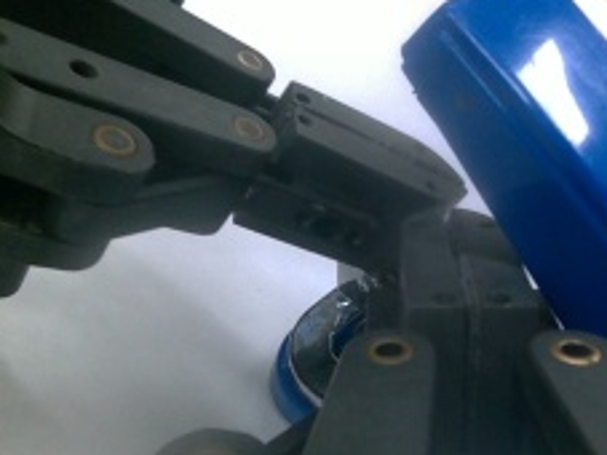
> Which one is less deep in the scene, the surface at (311,397) or the raised lid at (592,194)?
raised lid at (592,194)
> What distance separates the surface at (274,116) from the camera? I need it in inches. Leave out the unit.
4.2
> What's the camera's distance to the surface at (557,268)? I need it in inches. Leave out the unit.
2.7
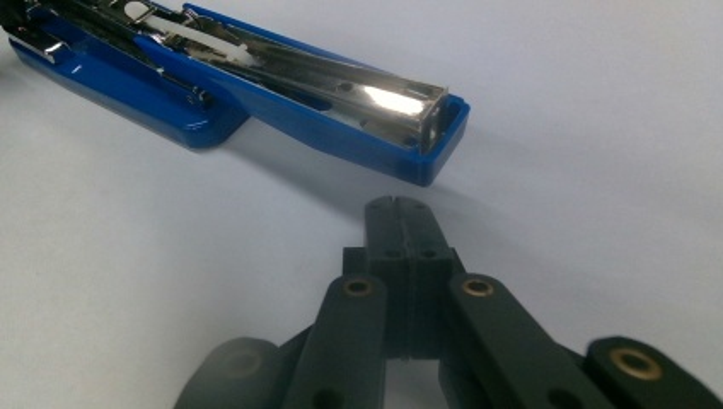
> Which one is less deep in the scene, the surface at (408,50) or the shiny staple channel at (341,80)?
shiny staple channel at (341,80)
> What distance separates the surface at (580,307) from the camera? I need it in inches. Leave out the unit.
4.0
> What's the camera's distance to the surface at (451,188)? I need it in inches. Leave out the unit.
4.9
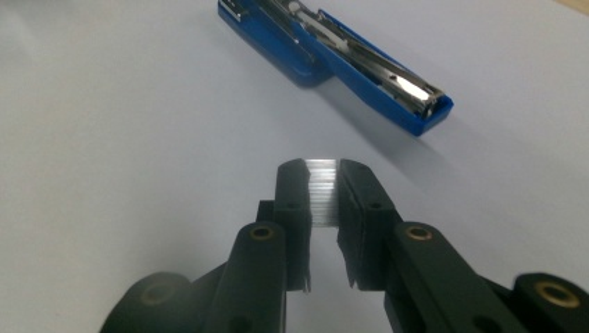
> Which one is less deep in the scene, the staple strip at (322,190) or the surface at (545,38)?
staple strip at (322,190)
> What distance separates the surface at (553,126) from the camera? I need it in inches. Leave out the unit.
7.1
> What's the camera's distance to the surface at (50,154)? I need it in inches. Leave out the unit.
7.9
